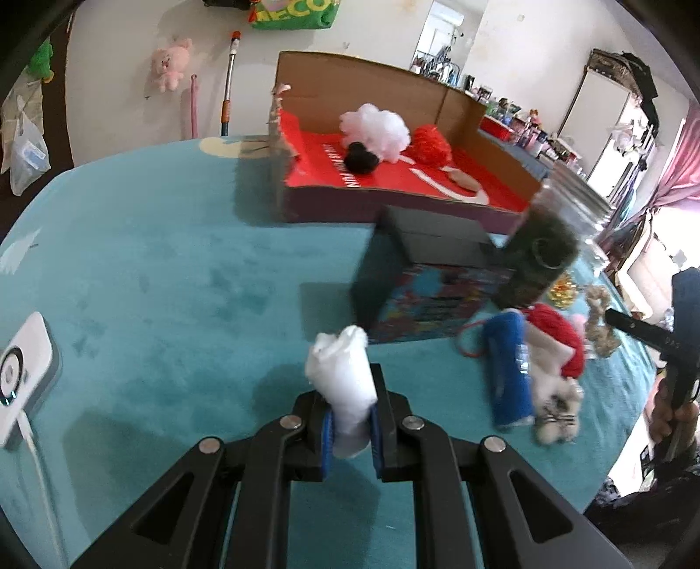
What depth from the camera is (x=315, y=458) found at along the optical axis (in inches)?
2.76

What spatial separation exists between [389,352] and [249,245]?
12.1cm

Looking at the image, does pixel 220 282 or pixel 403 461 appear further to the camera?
pixel 220 282

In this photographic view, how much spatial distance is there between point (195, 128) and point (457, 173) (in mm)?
1143

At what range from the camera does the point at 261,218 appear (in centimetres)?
20.2

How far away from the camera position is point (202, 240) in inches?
6.85

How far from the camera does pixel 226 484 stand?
6.1cm

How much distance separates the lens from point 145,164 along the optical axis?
238 mm

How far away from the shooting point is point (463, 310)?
14.3 centimetres

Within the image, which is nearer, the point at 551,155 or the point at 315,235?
the point at 315,235

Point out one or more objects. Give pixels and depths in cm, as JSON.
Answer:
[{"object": "table", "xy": [144, 271], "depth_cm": 14.4}, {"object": "doll", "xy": [538, 367], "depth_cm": 14.7}, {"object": "white puff", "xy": [378, 131], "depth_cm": 28.1}, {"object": "white cloth", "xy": [343, 376], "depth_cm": 8.4}]

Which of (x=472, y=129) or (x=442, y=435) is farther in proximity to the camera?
(x=472, y=129)

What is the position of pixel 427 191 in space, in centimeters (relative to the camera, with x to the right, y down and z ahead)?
(9.3, -13.7, 29.6)

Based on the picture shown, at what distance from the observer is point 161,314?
0.426 feet

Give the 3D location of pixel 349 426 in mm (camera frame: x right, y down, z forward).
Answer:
(0, 44, 89)

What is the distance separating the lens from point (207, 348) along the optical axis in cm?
12.7

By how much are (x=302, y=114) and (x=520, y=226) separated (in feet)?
1.135

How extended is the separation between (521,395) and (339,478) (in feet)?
0.368
